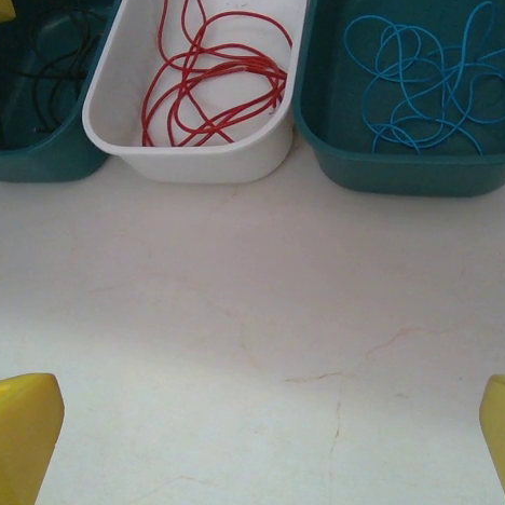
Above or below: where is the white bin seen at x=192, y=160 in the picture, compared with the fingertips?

above

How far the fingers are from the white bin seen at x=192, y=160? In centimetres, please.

22.9 cm

